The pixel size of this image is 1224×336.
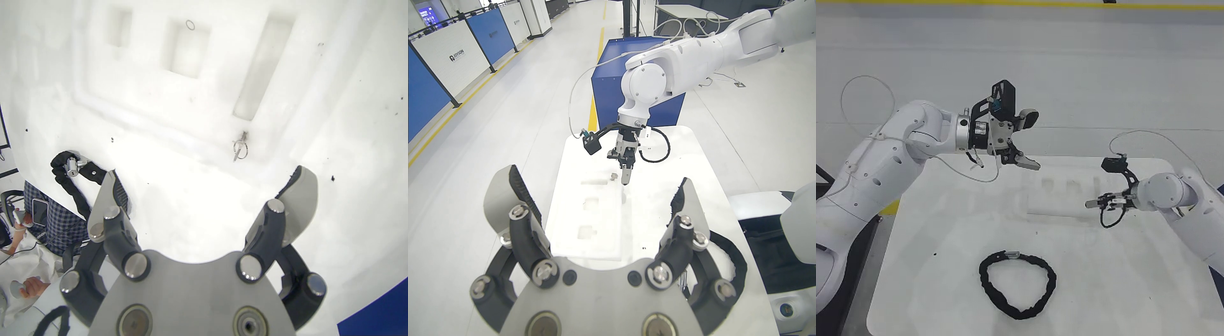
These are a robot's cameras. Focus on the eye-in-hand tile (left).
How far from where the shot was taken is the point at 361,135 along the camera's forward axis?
0.508 feet

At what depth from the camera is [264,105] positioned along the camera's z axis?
15.3cm

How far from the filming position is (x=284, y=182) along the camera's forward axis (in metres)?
0.203

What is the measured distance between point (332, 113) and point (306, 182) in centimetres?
12.7

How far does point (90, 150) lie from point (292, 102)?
0.368 metres

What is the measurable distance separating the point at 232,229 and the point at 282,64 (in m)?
0.245

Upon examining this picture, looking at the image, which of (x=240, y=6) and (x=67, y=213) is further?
(x=67, y=213)

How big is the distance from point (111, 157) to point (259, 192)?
28.2 centimetres

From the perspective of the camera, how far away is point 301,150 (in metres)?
0.183

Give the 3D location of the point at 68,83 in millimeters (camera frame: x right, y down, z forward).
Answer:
(-247, -147, 273)

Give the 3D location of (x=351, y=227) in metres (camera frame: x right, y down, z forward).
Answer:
(0.209, 0.090, 0.189)

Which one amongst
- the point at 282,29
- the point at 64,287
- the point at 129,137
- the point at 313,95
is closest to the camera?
the point at 64,287

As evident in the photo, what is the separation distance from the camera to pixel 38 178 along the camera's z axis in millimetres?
453

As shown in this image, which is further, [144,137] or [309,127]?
[144,137]

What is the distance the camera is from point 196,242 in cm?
30.4

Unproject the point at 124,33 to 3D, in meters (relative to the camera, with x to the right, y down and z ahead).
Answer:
(-0.093, -0.159, 0.179)

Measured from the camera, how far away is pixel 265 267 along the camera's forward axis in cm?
6.1

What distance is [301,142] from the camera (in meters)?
0.180

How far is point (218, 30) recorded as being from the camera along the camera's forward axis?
14.5 centimetres

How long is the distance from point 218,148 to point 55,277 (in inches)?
40.94

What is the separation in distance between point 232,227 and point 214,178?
95 millimetres

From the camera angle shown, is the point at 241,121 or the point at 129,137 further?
the point at 129,137

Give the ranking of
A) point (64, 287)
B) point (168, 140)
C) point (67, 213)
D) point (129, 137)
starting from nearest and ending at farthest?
point (64, 287) → point (168, 140) → point (129, 137) → point (67, 213)
